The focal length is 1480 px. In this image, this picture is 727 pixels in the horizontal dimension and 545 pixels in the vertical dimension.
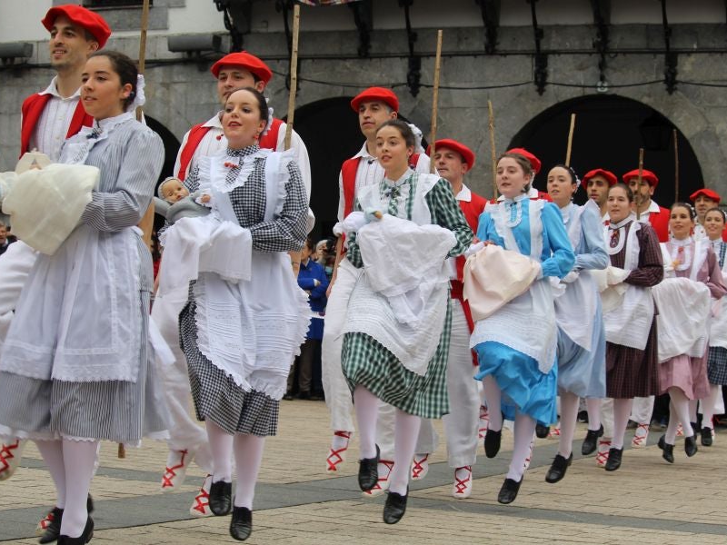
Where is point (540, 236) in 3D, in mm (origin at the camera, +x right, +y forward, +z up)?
(1049, 8770, 213)

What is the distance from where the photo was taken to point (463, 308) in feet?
28.7

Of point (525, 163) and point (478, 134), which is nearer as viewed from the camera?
point (525, 163)

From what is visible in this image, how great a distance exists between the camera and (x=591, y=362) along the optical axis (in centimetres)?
975

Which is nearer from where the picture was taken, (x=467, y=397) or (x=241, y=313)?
(x=241, y=313)

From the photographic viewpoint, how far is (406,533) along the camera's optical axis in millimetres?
6696

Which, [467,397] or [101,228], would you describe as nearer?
[101,228]

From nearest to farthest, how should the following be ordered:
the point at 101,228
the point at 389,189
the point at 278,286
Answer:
the point at 101,228, the point at 278,286, the point at 389,189

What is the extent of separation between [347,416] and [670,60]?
11.6m

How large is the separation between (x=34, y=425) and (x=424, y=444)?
3707 mm

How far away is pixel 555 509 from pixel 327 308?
177cm

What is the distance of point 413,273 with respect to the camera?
731 centimetres

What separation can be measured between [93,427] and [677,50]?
49.6 ft

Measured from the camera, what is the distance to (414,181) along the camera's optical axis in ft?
25.2

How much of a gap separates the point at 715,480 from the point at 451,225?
11.4ft

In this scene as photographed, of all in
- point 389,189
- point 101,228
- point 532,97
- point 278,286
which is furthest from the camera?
point 532,97

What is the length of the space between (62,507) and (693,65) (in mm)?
15020

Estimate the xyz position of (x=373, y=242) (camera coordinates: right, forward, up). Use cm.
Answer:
(5, 736, 15)

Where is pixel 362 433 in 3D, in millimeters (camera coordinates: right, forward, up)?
(-7, 7484, -817)

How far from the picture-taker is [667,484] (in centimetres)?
954

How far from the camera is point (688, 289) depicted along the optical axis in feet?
41.4

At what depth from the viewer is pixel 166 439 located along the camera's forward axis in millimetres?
5716

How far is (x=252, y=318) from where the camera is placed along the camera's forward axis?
633cm
